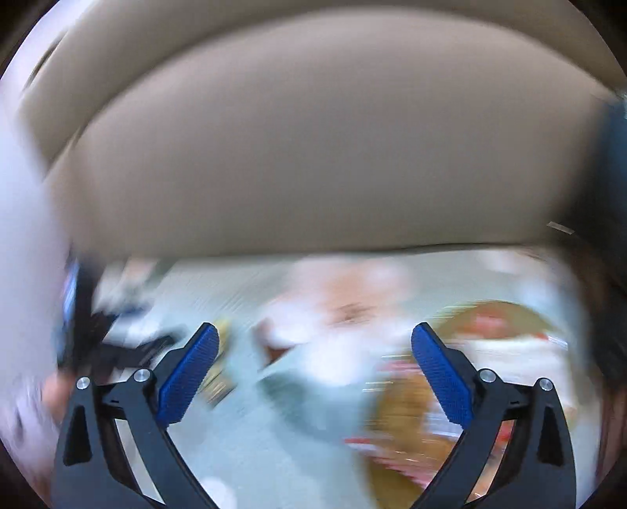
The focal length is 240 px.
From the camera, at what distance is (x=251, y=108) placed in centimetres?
20.1

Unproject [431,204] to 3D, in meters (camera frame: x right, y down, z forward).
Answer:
(0.141, -0.062, 0.261)

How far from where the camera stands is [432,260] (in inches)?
13.09

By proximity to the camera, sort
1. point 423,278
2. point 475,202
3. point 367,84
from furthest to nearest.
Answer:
point 423,278, point 475,202, point 367,84

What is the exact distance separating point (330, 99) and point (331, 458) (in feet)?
1.23

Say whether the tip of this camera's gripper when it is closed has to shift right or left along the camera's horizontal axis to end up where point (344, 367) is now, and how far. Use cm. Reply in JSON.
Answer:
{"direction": "right", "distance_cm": 3.6}

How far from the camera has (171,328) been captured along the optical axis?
1.124 ft

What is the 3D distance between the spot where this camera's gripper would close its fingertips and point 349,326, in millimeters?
187

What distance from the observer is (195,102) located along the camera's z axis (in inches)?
7.70

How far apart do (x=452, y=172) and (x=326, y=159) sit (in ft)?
0.47

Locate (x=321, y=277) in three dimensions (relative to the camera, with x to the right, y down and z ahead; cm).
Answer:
(1.1, 3.0, 35.3)

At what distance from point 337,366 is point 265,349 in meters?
0.10

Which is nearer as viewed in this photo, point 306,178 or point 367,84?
point 367,84

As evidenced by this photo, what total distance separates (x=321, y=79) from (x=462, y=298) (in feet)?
1.05

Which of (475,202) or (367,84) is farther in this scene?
(475,202)

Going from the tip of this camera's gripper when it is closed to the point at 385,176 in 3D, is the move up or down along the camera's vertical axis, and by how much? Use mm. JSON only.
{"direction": "up", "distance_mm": 122}

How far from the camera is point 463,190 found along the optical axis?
24.0cm

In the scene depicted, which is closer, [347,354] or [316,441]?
[316,441]

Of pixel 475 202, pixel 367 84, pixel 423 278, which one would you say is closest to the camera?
pixel 367 84

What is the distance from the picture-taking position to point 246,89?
188mm

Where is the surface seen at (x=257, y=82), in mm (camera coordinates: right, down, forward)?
(-55, -168, 183)

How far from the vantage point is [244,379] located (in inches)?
10.89

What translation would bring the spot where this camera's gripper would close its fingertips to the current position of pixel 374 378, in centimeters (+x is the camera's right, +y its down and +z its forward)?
(7.1, 10.9, 12.4)

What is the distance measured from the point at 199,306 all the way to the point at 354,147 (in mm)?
332

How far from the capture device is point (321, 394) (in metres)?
0.25

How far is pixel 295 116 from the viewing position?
0.20m

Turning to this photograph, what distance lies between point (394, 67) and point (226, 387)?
1.353 ft
